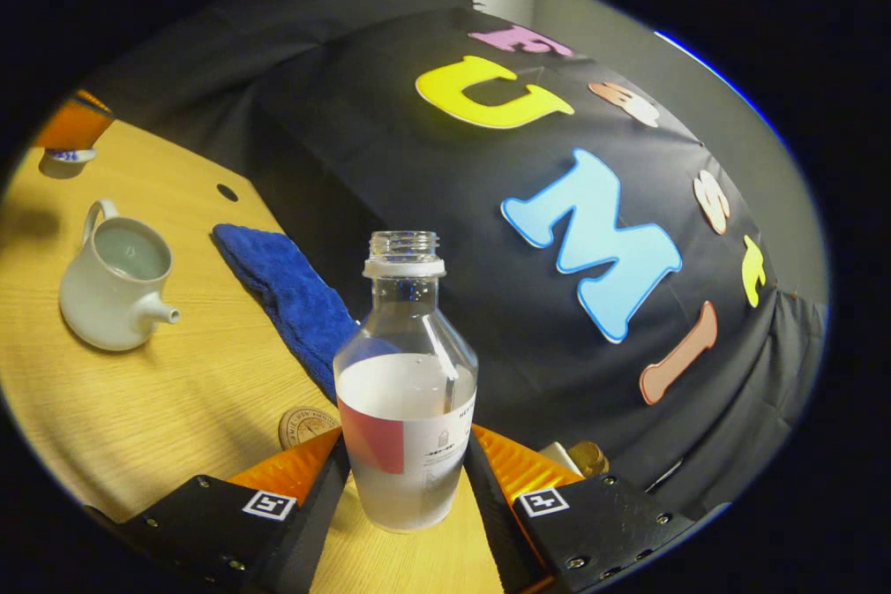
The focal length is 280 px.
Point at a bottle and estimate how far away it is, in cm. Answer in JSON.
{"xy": [404, 364], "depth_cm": 8.8}
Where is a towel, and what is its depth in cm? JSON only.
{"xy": [302, 303], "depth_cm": 34.8}
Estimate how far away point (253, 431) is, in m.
0.18
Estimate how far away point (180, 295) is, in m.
0.21
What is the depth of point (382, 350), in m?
0.09
